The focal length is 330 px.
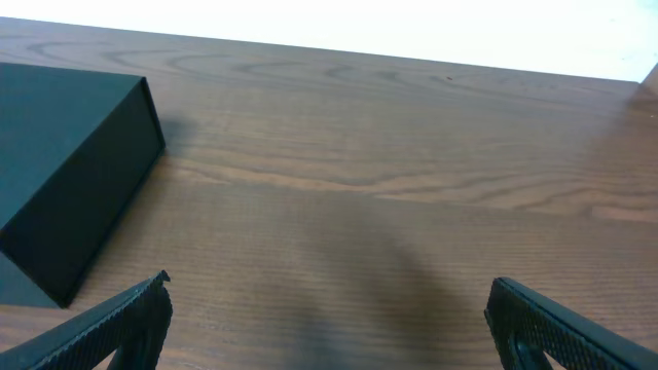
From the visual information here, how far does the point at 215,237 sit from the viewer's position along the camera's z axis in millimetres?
280

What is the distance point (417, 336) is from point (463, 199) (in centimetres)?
15.7

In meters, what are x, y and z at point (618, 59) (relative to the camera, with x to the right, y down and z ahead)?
(0.498, -0.212, 0.563)

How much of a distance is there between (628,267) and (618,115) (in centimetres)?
31.7

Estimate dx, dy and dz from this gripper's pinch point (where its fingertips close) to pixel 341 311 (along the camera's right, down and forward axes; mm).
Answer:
(12, 59, 148)

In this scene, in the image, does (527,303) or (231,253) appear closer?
(527,303)

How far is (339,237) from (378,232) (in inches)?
1.42

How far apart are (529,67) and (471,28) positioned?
0.446 ft

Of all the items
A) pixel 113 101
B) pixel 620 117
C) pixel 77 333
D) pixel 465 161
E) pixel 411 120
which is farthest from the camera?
pixel 620 117

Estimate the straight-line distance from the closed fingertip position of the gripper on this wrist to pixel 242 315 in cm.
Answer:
16.3

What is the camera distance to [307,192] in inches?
12.87

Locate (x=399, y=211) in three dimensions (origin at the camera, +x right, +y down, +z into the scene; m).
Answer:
(0.070, 0.026, 0.319)

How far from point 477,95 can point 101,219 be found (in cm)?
50.0

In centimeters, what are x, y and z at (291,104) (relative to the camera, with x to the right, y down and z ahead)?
(-4.5, -10.4, 43.9)

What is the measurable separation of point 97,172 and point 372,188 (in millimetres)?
237

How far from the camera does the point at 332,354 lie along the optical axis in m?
0.221

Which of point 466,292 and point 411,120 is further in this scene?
point 411,120

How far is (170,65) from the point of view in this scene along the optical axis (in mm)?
486

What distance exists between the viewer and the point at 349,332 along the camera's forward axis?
0.763 feet

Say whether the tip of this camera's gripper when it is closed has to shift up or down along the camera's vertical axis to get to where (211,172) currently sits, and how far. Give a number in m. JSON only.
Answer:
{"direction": "up", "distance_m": 0.046}

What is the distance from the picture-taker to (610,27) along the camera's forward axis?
529 mm

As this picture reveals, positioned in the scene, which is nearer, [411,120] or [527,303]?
[527,303]

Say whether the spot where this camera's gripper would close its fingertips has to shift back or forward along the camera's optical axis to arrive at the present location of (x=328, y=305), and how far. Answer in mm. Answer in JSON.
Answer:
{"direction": "forward", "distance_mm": 151}

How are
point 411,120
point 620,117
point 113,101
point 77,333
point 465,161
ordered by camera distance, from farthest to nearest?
point 620,117, point 411,120, point 465,161, point 113,101, point 77,333

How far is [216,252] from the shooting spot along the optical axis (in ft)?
0.886

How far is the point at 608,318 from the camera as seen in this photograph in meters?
0.257

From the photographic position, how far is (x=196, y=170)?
1.104ft
